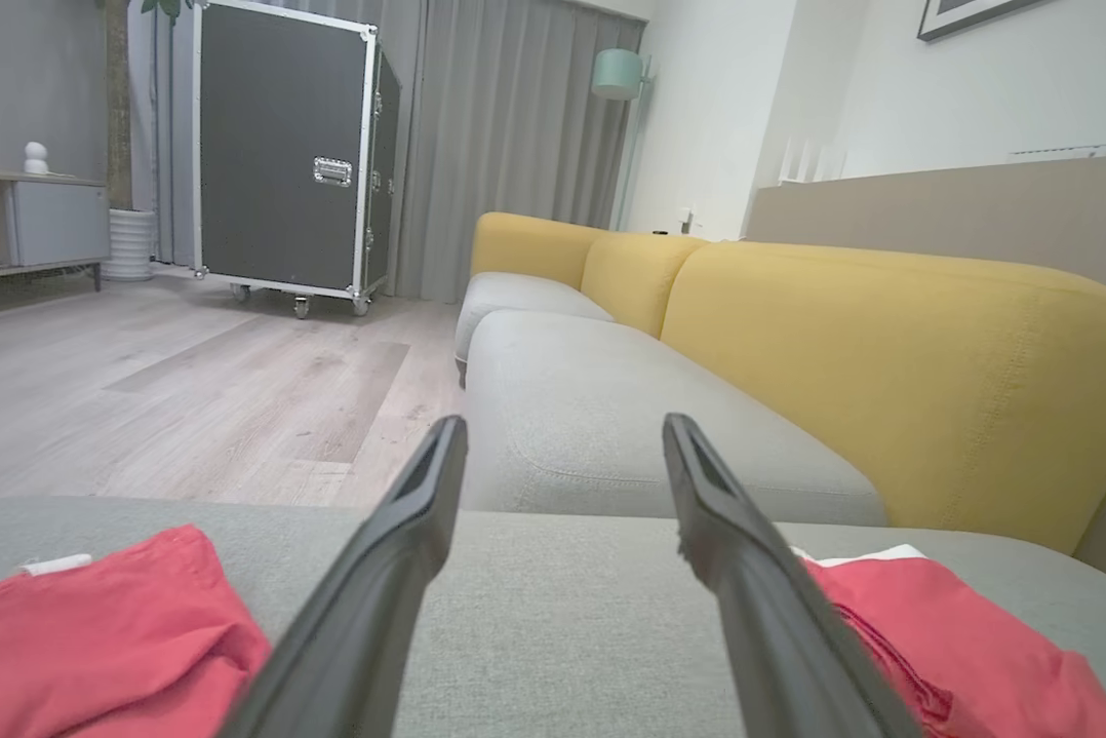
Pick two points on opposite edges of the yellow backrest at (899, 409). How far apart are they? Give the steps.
Real span: about 40.4 cm
Opposite edges: (885, 502), (924, 256)
Span in pixels = sqrt((924 - 885)^2 + (502 - 256)^2) = 249 px
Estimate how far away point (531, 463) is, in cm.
60.5
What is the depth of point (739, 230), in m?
1.850
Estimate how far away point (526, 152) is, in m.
3.315
